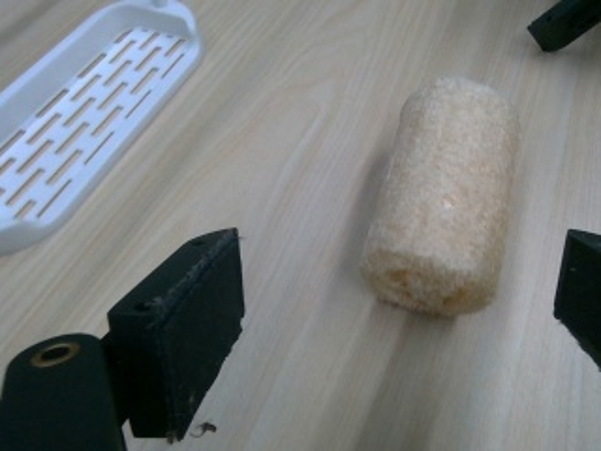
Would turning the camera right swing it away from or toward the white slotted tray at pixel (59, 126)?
away from

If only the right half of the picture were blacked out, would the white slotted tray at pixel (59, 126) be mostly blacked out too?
no

